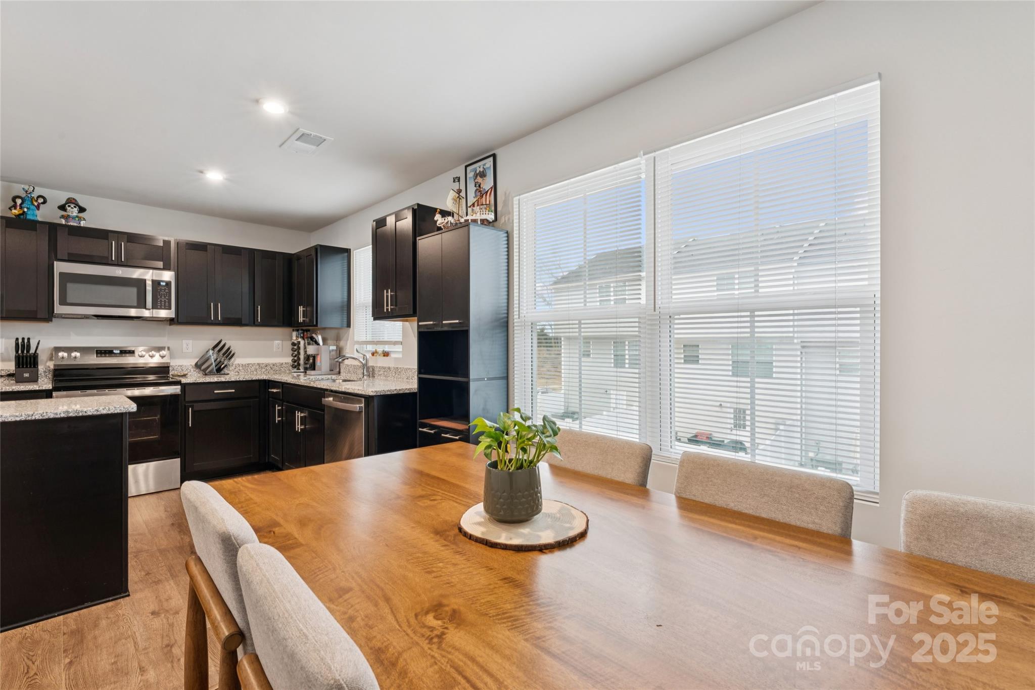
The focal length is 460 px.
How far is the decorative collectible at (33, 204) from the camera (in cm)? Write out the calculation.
Edge pixels: (31, 185), (31, 219)
True span ≈ 26.8 cm
Apparent span = 219 - 185 = 34 px
Depth = focal length * true span / apparent span = 460 * 26.8 / 34 = 362.6 cm
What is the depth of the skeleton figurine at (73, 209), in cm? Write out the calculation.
Edge pixels: (57, 208), (86, 208)
True span ≈ 23.5 cm
Apparent span = 86 - 57 = 29 px
Depth = focal length * true span / apparent span = 460 * 23.5 / 29 = 372.8 cm
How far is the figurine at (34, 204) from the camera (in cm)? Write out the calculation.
Edge pixels: (32, 186), (33, 219)
True span ≈ 26.4 cm
Apparent span = sqrt((33 - 32)^2 + (219 - 186)^2) = 33 px
Depth = focal length * true span / apparent span = 460 * 26.4 / 33 = 368.0 cm
